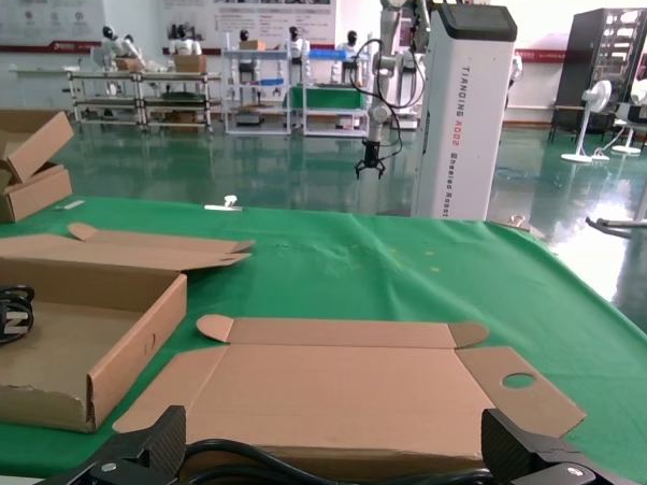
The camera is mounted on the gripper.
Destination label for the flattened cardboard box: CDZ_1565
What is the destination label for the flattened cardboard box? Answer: CDZ_1565
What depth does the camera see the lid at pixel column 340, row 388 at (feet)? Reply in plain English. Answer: It's roughly 1.1 feet from the lens.
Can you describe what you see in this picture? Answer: Open cardboard boxes sit on a table covered with a green cloth, with black gripper fingers at the bottom edge and a white wheeled robot, shelves and fans in the room behind.
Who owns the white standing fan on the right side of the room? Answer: I can't tell who owns the fan from this photo.
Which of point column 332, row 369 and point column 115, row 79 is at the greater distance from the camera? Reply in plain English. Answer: Point column 115, row 79, by depth.
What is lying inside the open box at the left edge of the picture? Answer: It is a coiled black cable.
